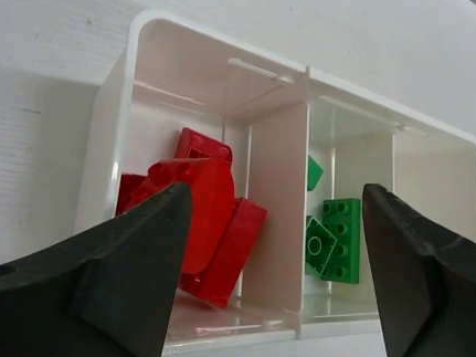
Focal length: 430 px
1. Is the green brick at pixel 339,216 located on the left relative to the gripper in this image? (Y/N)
N
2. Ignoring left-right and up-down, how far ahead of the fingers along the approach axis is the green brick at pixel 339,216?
around 86 millimetres
